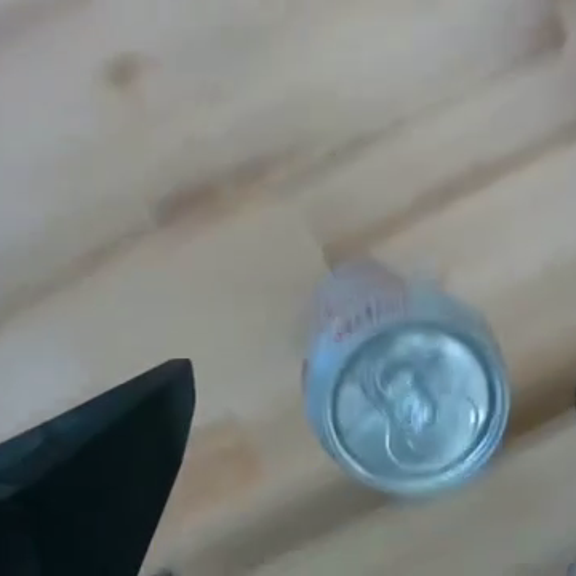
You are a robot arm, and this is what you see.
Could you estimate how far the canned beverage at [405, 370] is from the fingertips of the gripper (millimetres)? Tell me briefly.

The Euclidean distance from the gripper fingertips to the canned beverage at [405, 370] is 40 millimetres.

